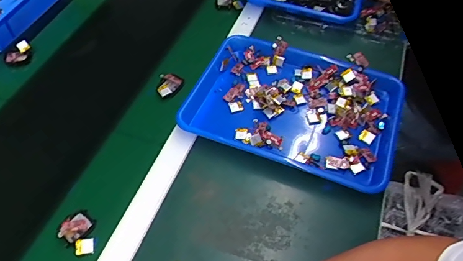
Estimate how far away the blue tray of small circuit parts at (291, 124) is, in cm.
66.1
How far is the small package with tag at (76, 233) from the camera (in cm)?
52.7
